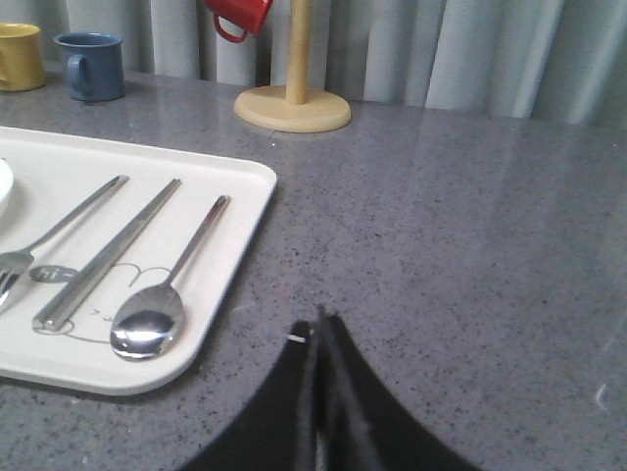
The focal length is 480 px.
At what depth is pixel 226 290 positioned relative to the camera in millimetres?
313

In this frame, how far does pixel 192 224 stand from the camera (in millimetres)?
377

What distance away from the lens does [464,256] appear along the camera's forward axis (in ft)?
1.212

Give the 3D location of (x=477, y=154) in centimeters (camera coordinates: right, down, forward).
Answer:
(19.1, -7.9, 55.3)

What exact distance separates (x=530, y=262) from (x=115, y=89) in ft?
1.721

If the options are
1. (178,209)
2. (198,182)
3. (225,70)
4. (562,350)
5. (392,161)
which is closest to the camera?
(562,350)

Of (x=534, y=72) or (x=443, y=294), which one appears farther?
(x=534, y=72)

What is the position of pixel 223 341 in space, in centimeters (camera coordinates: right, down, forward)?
(-4.9, 6.7, 27.5)

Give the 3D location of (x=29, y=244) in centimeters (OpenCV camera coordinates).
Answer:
(-18.5, 1.4, 32.2)

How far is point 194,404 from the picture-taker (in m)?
0.237

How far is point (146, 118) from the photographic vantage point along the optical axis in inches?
22.45

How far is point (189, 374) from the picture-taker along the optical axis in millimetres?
253

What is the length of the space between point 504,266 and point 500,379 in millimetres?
117

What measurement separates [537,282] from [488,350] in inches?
3.63

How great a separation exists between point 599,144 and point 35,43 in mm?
725

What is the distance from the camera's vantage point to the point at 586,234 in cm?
41.5

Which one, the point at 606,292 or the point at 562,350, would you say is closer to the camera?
the point at 562,350

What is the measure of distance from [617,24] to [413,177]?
0.357 m

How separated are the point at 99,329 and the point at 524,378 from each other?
239mm

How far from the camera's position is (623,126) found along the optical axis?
0.671 metres

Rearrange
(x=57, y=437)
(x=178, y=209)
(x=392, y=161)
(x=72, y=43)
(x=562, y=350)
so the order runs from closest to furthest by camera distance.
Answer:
(x=57, y=437) → (x=562, y=350) → (x=178, y=209) → (x=392, y=161) → (x=72, y=43)

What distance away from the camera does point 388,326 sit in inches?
11.65

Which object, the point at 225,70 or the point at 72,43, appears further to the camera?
the point at 225,70
